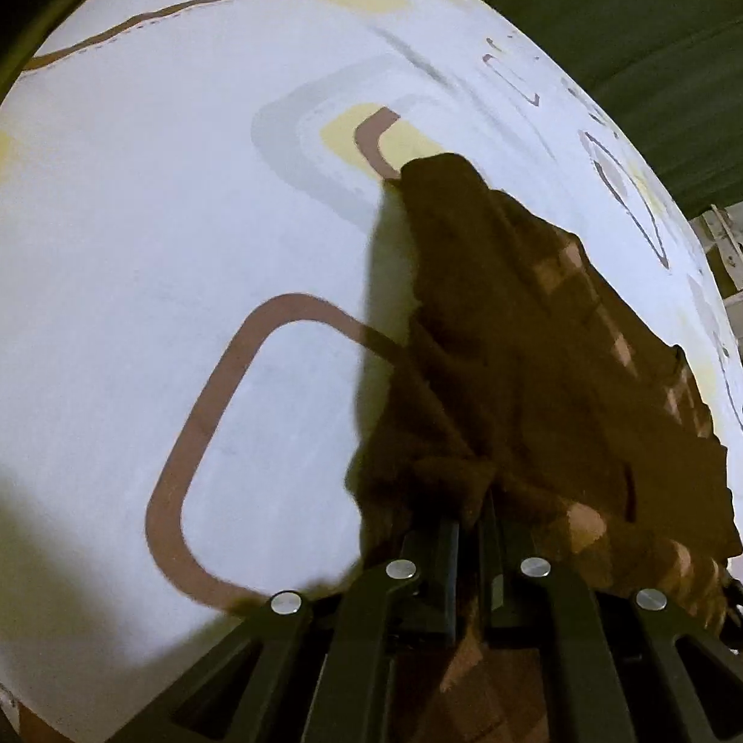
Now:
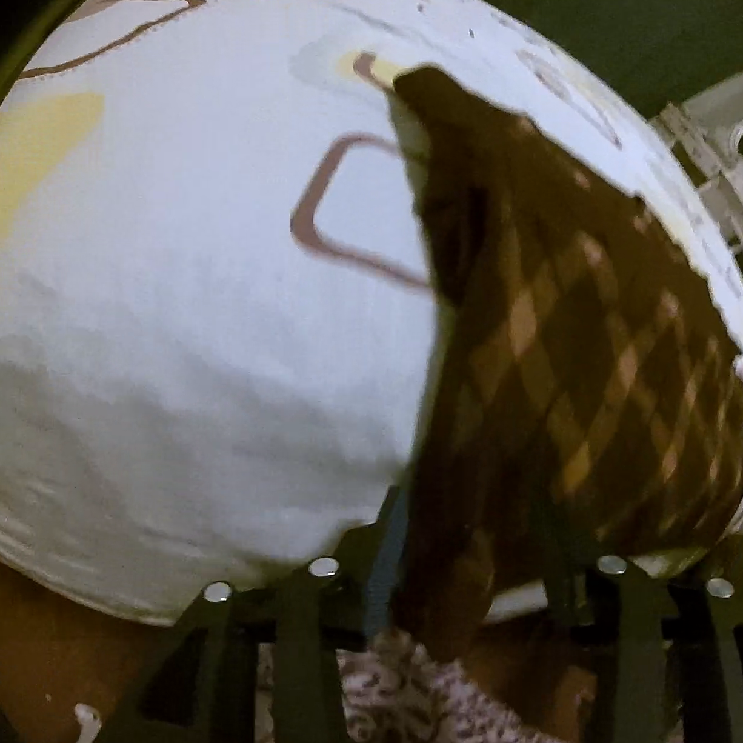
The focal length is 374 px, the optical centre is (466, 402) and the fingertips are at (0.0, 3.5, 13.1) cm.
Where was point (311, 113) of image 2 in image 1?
[258, 236]
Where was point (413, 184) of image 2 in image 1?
[361, 415]
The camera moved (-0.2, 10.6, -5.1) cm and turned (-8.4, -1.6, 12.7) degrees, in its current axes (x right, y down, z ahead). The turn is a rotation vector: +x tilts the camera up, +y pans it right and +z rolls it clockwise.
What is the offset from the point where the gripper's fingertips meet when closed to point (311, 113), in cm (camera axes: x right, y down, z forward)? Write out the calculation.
Same point in image 1: (258, 236)
Lens distortion: too large to triangulate
Depth by eye ≈ 14.7 cm
Right of the camera ≈ -8.6 cm
Down from the camera ≈ -16.1 cm
From the fingertips = (right, down, depth) - fingertips = (-8.6, -16.1, 14.7) - (0.0, 3.5, 13.1) = (-8.6, -19.6, 1.6) cm
If I closed now, would that point be between the fingertips? no
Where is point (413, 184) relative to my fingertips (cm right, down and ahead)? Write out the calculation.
Same point in image 1: (361, 415)
Lens distortion: too large to triangulate
Depth by eye ≈ 16.9 cm
Right of the camera ≈ -2.8 cm
Down from the camera ≈ -11.4 cm
From the fingertips = (right, down, depth) - fingertips = (-2.8, -11.4, 16.9) - (0.0, 3.5, 13.1) = (-2.8, -14.9, 3.8) cm
If I closed now, would that point be between the fingertips? no
